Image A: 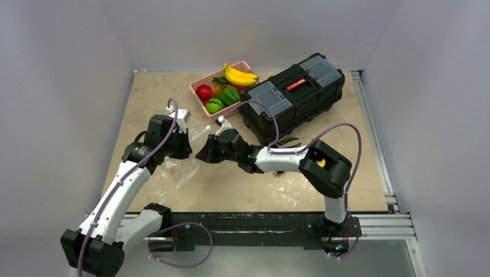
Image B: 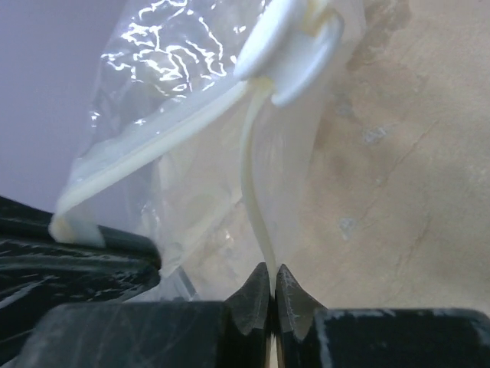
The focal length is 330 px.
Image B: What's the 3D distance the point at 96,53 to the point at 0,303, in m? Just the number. 0.404
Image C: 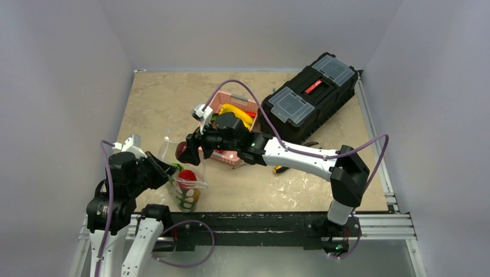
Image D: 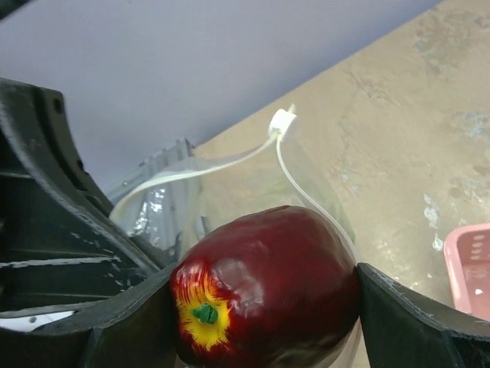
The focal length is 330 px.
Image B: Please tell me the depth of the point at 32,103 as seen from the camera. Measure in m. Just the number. 0.434
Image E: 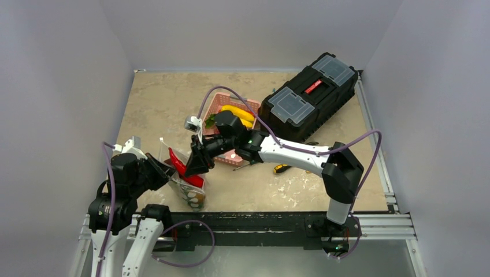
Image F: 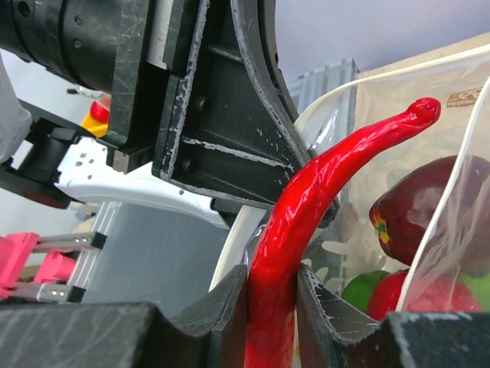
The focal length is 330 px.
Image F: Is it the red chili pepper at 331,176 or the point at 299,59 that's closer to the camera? red chili pepper at 331,176
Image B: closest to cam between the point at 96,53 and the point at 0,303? point at 0,303
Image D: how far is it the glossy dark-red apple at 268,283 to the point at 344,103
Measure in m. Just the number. 0.419
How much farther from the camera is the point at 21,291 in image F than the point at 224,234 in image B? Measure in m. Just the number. 0.398
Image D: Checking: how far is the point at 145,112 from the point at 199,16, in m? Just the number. 0.175
